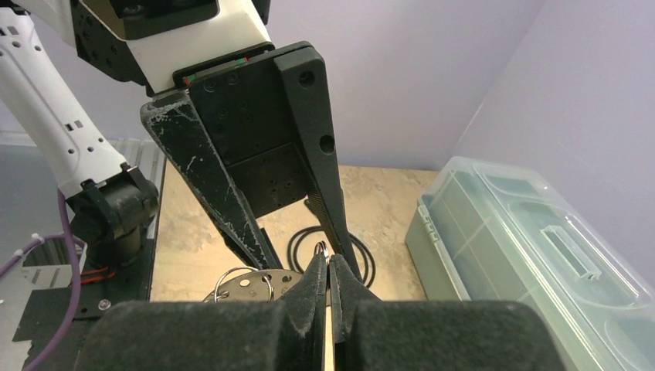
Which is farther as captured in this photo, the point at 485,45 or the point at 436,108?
the point at 436,108

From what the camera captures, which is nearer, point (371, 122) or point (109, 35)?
point (109, 35)

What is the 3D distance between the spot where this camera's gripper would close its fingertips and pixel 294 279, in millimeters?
23

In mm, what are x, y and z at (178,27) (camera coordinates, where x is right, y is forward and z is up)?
(-62, 132, 64)

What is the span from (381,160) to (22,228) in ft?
2.393

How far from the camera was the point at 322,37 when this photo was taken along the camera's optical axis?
646 millimetres

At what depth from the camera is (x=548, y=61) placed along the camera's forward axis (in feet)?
2.336

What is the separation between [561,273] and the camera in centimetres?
39.6

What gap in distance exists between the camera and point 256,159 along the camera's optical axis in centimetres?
16.5

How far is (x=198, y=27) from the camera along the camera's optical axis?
0.136m

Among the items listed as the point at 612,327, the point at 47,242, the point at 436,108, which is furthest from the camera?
the point at 436,108

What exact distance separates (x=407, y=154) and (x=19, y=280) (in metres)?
0.809

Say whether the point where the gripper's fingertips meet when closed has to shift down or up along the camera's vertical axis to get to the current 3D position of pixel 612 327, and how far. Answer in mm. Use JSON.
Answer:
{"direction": "down", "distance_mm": 118}

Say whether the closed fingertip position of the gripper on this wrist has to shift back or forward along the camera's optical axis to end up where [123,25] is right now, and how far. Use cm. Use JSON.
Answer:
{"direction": "back", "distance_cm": 2.8}

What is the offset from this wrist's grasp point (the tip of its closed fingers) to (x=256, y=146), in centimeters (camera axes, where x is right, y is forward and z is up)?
(-3.6, 1.6, 4.7)

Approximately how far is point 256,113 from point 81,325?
16.26 inches

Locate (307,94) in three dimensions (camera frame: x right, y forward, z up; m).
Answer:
(-0.012, 0.153, 0.043)

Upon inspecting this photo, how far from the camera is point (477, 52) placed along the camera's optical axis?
76.7cm

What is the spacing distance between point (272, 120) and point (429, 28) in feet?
2.161

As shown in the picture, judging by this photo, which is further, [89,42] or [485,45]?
[485,45]

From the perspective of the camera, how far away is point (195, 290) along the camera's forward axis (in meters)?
0.483

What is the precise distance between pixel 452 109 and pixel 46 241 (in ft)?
2.808

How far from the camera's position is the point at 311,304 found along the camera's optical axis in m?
0.085

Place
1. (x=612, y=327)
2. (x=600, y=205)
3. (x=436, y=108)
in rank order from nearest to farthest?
(x=612, y=327)
(x=600, y=205)
(x=436, y=108)

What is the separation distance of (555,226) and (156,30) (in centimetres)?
53.4

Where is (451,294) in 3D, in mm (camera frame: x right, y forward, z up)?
(177, 501, -157)

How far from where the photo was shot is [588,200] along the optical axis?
63.1cm
